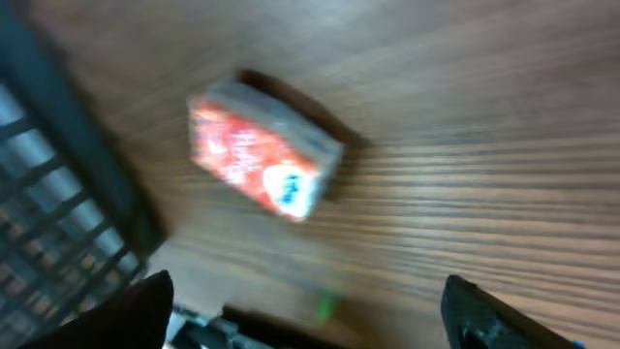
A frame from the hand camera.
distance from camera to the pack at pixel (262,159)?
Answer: 153 mm.
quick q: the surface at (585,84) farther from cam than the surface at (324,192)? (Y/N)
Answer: N.
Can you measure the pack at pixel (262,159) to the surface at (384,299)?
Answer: 144 mm.
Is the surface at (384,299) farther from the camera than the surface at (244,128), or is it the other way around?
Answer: The surface at (384,299).
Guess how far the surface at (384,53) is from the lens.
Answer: 124 mm.
